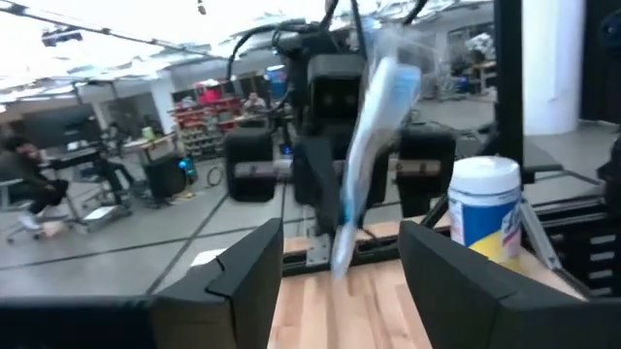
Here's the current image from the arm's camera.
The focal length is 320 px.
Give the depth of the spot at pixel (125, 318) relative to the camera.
3.5 cm
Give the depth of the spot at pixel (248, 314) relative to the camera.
6.9 cm
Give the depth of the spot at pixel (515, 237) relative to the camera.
56.7 cm
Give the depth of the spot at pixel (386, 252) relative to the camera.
81.7 cm
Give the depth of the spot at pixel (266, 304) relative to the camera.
8.4 cm
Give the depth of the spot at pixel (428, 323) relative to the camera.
8.4 cm
